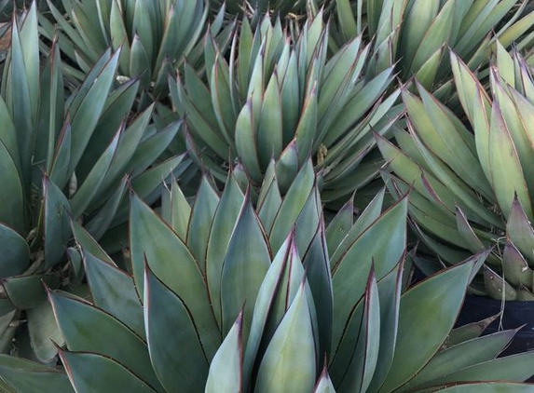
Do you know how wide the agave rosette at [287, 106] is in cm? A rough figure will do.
~45 cm.
